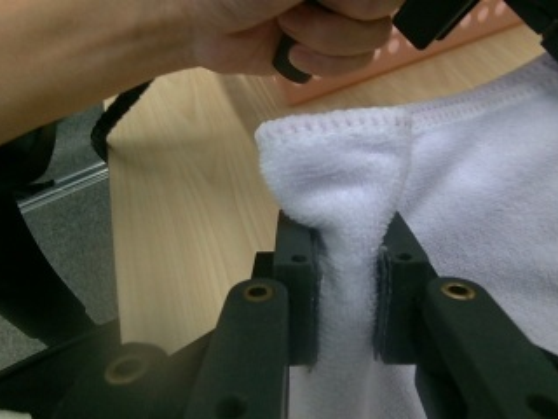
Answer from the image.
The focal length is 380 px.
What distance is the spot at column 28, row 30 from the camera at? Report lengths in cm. Around 17.1 centimeters.
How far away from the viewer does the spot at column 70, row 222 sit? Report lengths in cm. Around 120.6 centimeters.
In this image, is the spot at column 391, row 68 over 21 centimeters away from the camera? Yes.
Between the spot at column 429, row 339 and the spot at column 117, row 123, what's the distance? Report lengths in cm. Around 31.4 centimeters.
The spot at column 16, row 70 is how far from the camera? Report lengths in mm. Around 178 millimeters.
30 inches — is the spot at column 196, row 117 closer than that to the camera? Yes.
